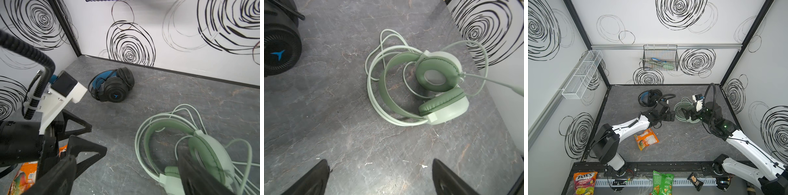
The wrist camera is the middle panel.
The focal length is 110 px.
Input: How far is the pale mint-green over-ear headset @ 441,103 in front of your fingers, counting only the direction they point?
A) 2.9 in
B) 5.1 in
Output: B)
Input: How far sideways must you move the gripper to be aligned with the pale mint-green over-ear headset @ 441,103?
A) 4.8 in to the right
B) 4.8 in to the left
Output: A)
